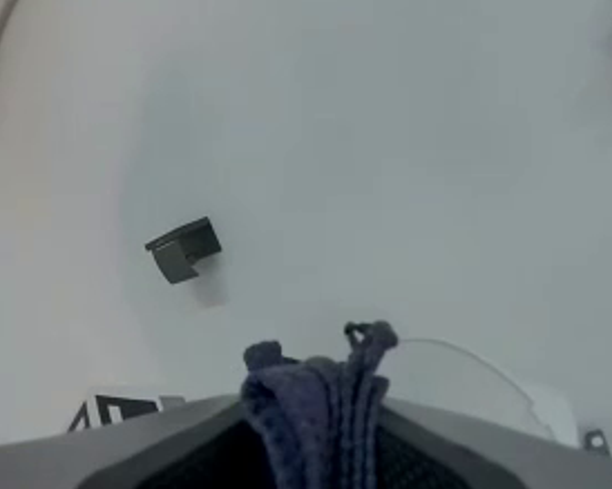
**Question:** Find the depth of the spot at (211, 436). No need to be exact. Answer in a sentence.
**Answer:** It's roughly 0.08 m from the lens.

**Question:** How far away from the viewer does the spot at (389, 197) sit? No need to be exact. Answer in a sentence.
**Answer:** The camera is 0.64 m from the spot at (389, 197).

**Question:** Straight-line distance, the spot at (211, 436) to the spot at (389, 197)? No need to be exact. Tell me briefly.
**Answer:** Around 0.61 m.

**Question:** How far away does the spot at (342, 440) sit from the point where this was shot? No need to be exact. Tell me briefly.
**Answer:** Roughly 0.08 m.

